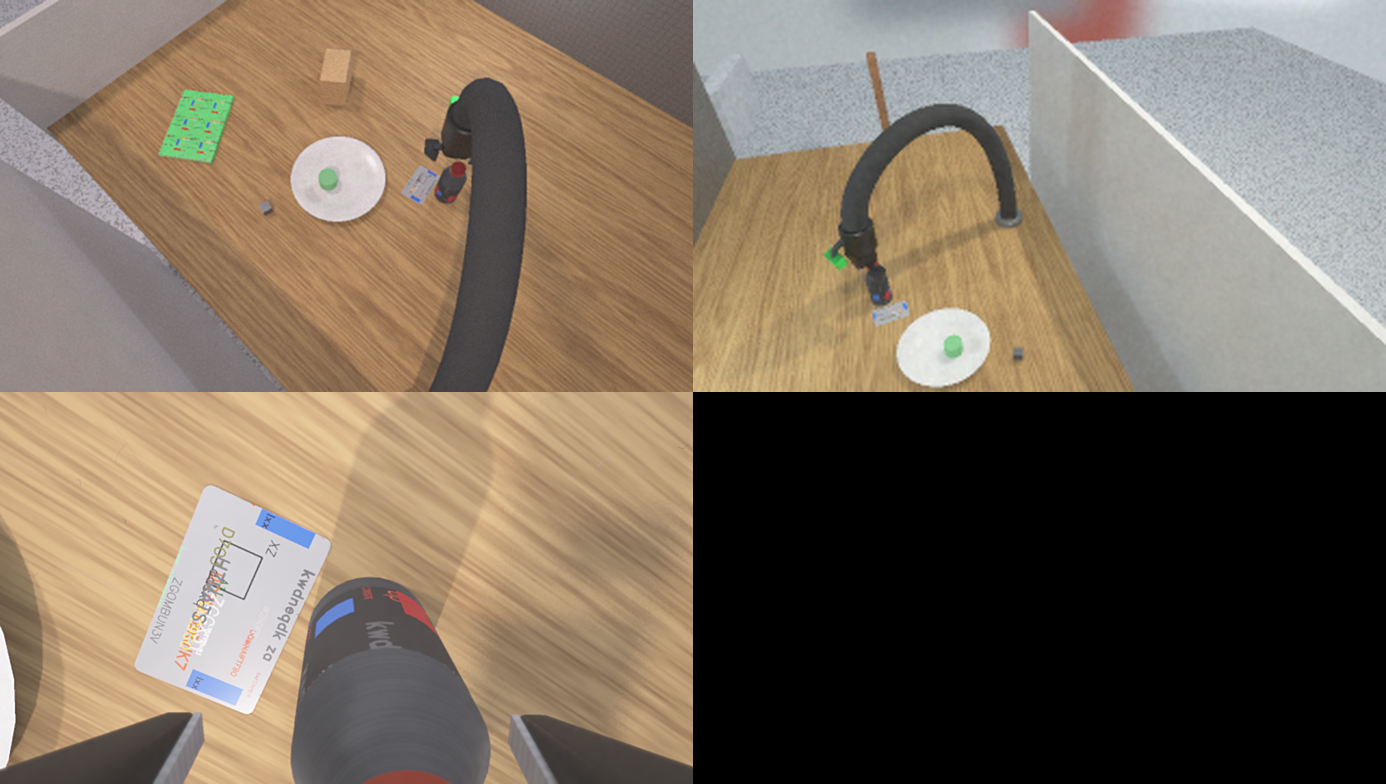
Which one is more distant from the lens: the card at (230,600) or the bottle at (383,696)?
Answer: The card.
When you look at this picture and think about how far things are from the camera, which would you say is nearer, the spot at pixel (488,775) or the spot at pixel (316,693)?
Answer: The spot at pixel (316,693).
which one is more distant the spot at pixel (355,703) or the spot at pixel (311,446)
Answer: The spot at pixel (311,446).
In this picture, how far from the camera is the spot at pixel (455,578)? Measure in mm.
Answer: Approx. 207 mm.
